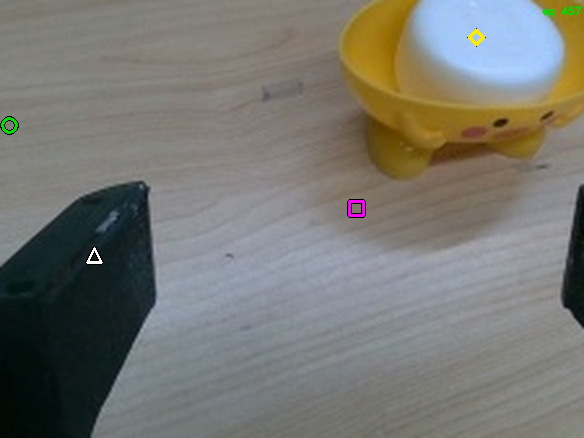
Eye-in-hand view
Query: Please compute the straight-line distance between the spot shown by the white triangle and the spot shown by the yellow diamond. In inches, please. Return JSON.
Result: {"value_in": 7.3}
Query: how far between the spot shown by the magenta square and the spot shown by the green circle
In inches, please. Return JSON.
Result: {"value_in": 6.2}
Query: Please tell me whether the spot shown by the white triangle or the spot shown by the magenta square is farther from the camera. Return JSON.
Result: {"value": "spot shown by the magenta square"}
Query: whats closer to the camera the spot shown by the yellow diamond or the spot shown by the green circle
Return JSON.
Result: {"value": "spot shown by the yellow diamond"}
